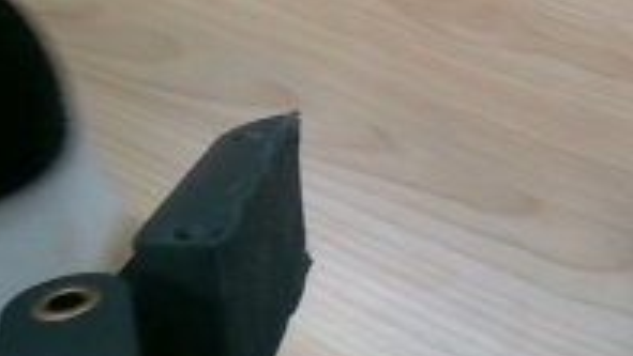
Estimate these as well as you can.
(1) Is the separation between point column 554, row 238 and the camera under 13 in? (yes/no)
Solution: Yes
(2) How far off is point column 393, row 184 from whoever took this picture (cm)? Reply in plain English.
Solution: The camera sees point column 393, row 184 at a depth of 20.2 cm.
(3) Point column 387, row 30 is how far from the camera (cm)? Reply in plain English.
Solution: Point column 387, row 30 has a depth from the camera of 23.4 cm.
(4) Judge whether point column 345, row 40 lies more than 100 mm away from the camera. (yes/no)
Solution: Yes
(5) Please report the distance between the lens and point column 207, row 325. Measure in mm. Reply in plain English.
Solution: In camera coordinates, point column 207, row 325 has a depth of 76 mm.
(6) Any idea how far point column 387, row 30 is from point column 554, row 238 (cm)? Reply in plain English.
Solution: The straight-line distance between point column 387, row 30 and point column 554, row 238 is 9.4 cm.
